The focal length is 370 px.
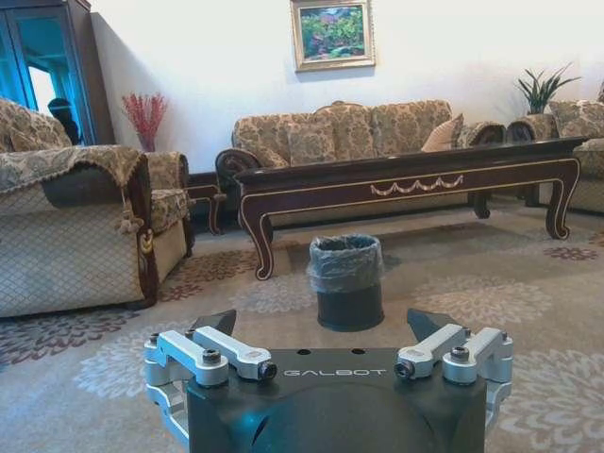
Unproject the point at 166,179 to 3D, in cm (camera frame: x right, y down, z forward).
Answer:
(-81.4, -30.9, 220.5)

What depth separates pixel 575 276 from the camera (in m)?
1.42

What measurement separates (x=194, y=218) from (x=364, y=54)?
2.27 meters

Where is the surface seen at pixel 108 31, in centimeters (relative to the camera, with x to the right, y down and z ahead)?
(-178.3, -182.6, 335.8)

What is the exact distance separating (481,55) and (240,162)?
2.77 metres

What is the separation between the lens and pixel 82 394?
3.238 feet

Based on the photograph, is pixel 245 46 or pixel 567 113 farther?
pixel 245 46

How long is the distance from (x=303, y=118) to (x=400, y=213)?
4.100ft

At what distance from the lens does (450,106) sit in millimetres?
3797

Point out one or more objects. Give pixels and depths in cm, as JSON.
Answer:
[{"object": "table", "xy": [416, 175], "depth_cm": 175.7}, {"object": "bin", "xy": [346, 281], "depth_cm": 114.3}]

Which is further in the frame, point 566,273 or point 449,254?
point 449,254

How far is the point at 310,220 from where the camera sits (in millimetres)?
2926

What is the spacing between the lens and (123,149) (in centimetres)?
131.0

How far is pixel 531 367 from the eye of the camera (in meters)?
0.89

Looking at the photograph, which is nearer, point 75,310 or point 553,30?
point 75,310

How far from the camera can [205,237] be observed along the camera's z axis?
9.678 feet

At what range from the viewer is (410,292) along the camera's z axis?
1.44 metres

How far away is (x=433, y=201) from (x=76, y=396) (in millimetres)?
2643
